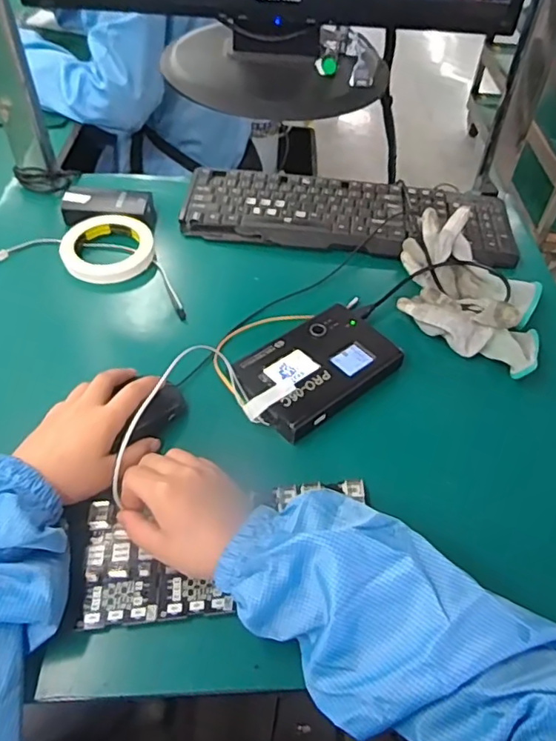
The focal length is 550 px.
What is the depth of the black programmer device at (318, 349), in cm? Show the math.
Edge pixels: (262, 418), (381, 333)
Real size ≈ 14.7 cm
Apparent size = √((381 − 262)² + (418 − 333)²) = 146 px
Depth = focal length × real size / apparent size = 550 × 14.7 / 146 = 55.4 cm
